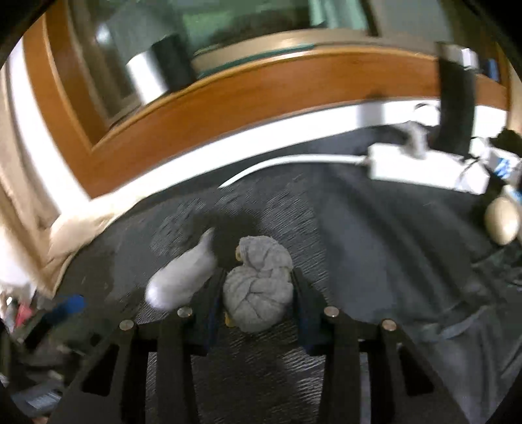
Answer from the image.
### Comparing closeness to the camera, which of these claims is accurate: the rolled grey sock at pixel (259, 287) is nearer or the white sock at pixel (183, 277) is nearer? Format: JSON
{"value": "the rolled grey sock is nearer"}

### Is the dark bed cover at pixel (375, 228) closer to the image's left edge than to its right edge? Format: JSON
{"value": "no"}

